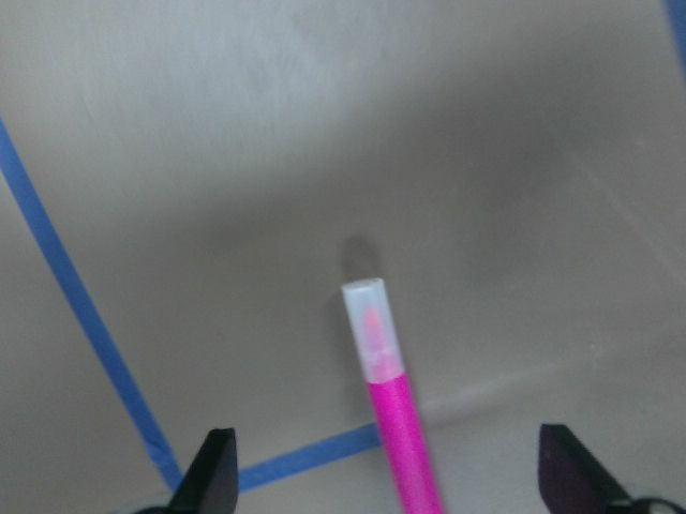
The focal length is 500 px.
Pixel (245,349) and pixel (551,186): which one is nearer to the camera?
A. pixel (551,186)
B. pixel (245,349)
A
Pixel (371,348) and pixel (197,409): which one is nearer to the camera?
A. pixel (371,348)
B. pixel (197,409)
A
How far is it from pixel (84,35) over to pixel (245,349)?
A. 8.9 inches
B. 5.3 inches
B
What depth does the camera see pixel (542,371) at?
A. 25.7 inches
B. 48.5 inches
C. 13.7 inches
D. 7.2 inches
D
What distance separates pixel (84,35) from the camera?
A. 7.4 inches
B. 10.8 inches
A
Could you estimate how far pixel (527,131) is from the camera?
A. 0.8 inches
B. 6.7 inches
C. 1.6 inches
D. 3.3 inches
B
